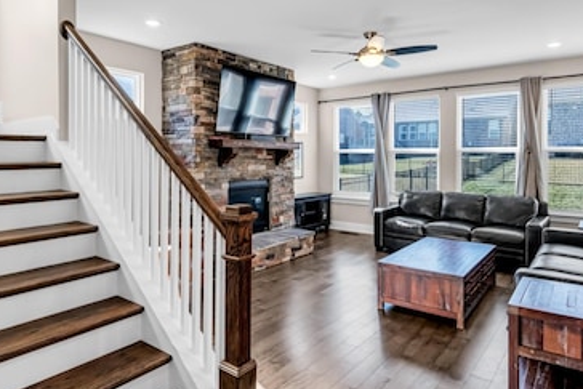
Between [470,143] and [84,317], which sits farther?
[470,143]

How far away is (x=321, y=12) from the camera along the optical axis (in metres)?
3.73

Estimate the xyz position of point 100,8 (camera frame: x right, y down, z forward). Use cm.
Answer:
(-176, -172, 367)

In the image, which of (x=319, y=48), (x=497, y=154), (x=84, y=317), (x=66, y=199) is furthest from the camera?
(x=497, y=154)

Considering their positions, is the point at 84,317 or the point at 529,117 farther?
the point at 529,117

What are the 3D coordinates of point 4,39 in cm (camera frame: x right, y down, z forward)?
(-237, -130, 334)

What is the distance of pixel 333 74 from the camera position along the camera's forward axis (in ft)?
21.3

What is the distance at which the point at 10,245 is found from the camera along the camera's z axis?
2.19 m

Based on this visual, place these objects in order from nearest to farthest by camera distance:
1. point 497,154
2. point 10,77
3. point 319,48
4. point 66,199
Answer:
point 66,199, point 10,77, point 319,48, point 497,154

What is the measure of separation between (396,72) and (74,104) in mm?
4901

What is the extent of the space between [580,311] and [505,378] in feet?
2.55

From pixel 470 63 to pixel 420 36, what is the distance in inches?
65.7

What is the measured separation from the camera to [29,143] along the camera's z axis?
2.95m

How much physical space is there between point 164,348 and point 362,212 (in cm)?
560

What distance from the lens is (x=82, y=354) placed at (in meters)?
2.08

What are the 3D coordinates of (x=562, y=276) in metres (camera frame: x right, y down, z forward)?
(1.85, 0.54, 2.87)

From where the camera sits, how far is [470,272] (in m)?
3.59

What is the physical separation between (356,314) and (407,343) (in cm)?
62

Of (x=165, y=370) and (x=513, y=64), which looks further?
(x=513, y=64)

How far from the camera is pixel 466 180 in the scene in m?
6.39

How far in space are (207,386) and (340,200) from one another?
5806mm

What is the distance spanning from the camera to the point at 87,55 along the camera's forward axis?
2664mm

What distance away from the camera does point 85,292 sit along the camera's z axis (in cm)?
229
